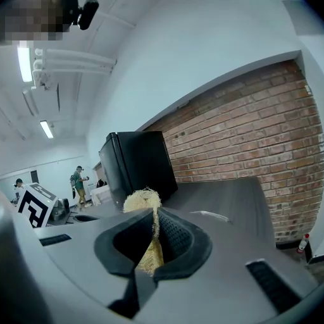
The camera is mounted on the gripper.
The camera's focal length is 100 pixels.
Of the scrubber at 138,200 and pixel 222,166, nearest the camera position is the scrubber at 138,200.
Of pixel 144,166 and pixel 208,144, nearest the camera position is pixel 144,166.
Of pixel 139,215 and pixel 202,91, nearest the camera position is pixel 139,215.
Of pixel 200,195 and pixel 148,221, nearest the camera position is pixel 148,221.
